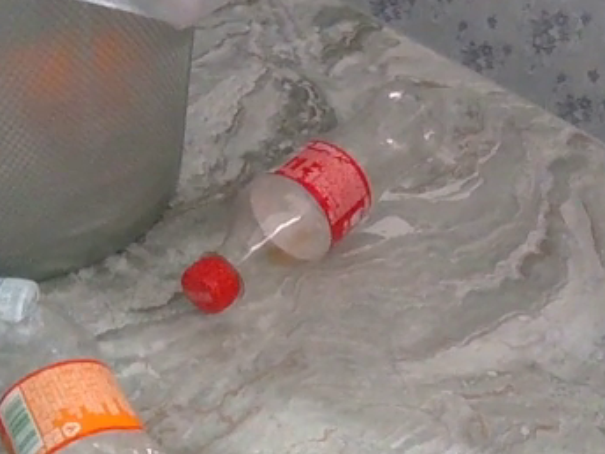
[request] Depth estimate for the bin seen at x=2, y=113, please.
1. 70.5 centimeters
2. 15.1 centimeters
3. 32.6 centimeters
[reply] 3
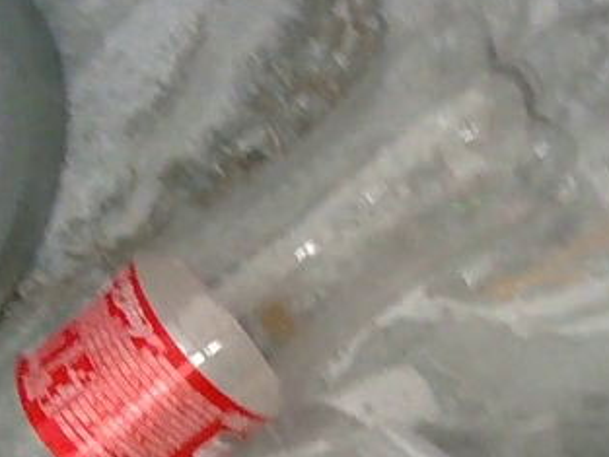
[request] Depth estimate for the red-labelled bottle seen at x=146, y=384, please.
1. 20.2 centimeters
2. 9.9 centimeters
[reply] 1
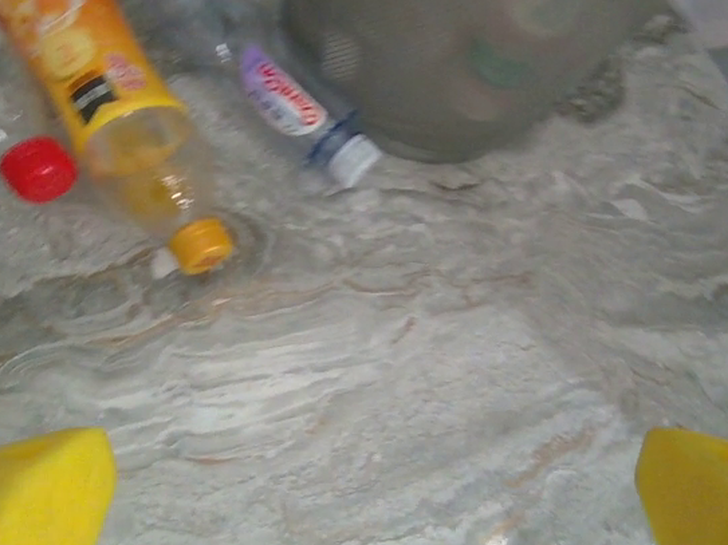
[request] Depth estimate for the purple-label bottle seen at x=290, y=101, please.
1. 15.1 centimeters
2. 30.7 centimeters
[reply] 2
